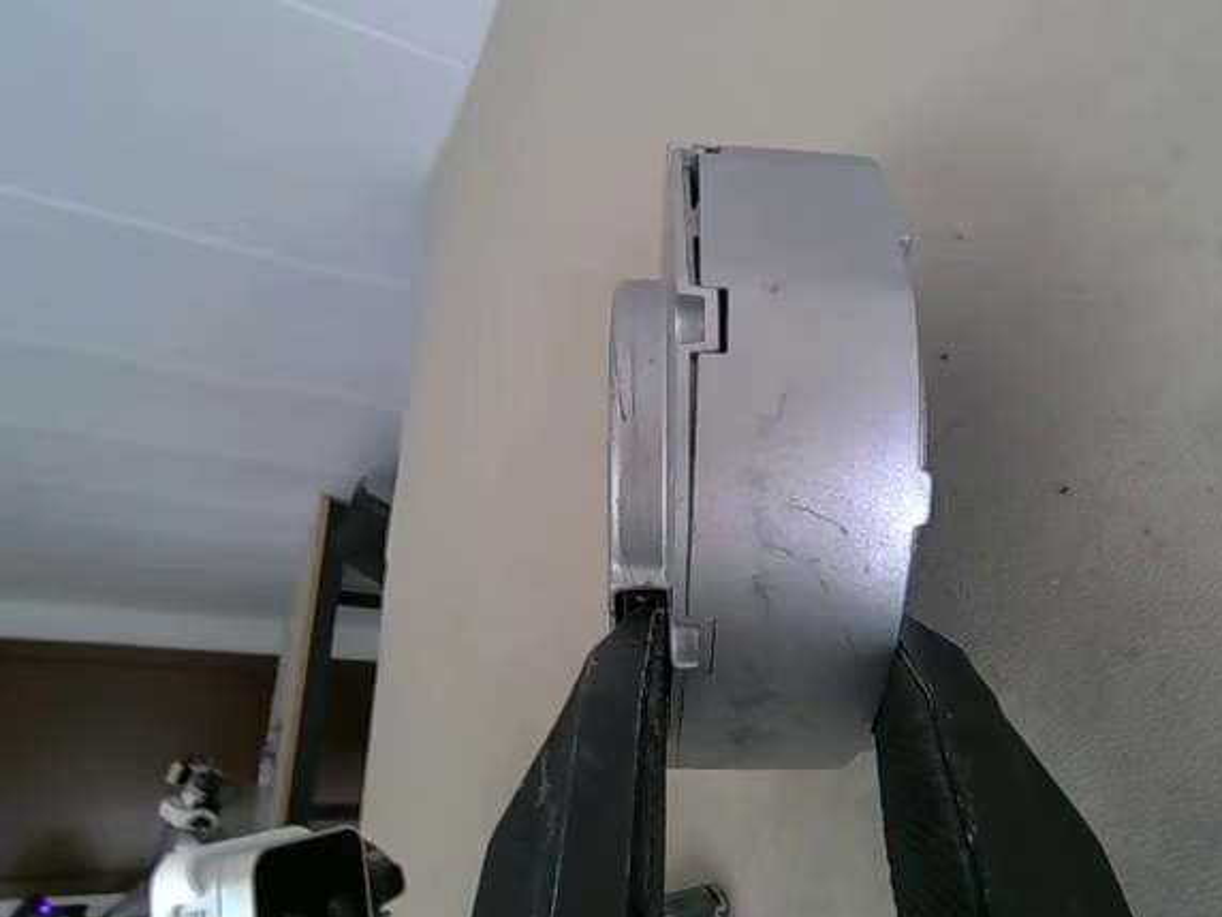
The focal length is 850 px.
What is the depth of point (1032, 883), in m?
0.06
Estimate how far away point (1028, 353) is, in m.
0.13
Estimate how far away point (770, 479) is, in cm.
8.3
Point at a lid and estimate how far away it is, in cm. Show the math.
Position in the image: (639, 430)
Endpoints: (769, 152), (769, 766)
Size in pixels = 766 − 152 = 614 px
Physical size ≈ 7.1 cm
Depth = focal length × physical size ÷ size in pixels = 850 × 7.1 ÷ 614 = 9.8 cm
